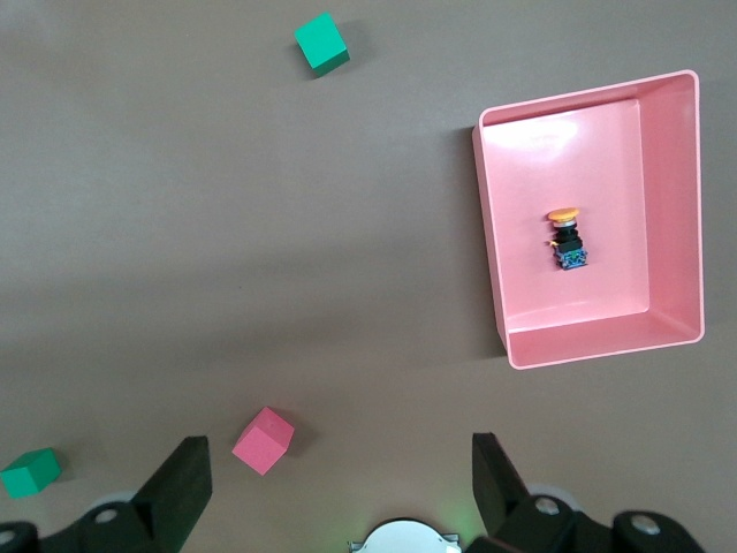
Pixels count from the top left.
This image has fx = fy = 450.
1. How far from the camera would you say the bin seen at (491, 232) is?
578 millimeters
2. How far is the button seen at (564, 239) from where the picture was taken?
597 millimeters
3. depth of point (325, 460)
717 millimeters
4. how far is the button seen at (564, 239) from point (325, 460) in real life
496 millimeters
